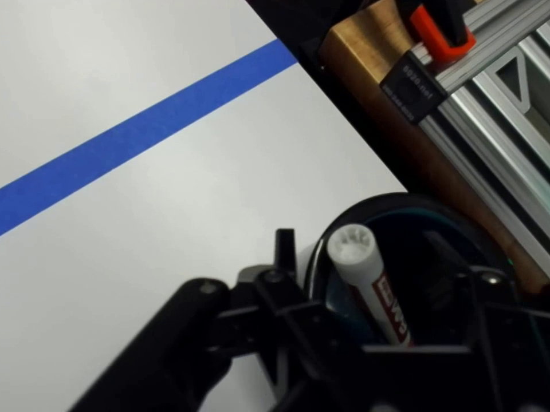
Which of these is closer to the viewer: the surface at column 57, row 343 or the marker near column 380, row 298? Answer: the marker near column 380, row 298
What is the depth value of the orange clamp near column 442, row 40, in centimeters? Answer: 25.1 centimeters
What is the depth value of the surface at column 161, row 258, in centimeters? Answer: 24.4 centimeters
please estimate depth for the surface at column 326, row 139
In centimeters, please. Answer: 29.4 centimeters
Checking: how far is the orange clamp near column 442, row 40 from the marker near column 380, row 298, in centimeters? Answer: 16.7 centimeters
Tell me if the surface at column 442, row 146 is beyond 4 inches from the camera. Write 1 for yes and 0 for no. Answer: 1
